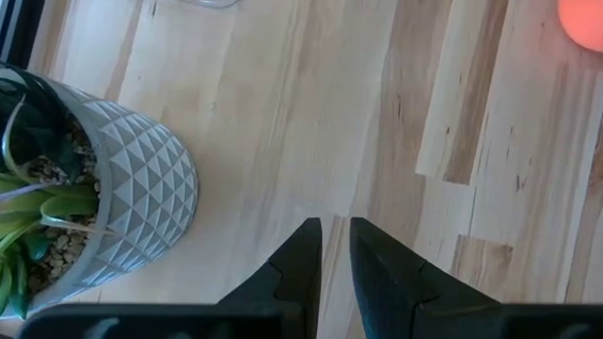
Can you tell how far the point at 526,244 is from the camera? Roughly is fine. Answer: It's roughly 0.27 m from the lens.
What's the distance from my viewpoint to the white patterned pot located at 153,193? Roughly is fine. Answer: The camera is 0.22 m from the white patterned pot located at 153,193.
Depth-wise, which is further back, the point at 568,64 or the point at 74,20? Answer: the point at 74,20
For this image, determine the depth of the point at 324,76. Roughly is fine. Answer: It's roughly 0.30 m from the lens.
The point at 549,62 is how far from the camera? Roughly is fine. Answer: It's about 0.28 m away.
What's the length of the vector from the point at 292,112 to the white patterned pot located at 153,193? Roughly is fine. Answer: Around 0.13 m.
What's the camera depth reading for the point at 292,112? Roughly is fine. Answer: 0.30 m or so.
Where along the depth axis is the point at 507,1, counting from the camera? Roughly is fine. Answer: I'd estimate 0.28 m.
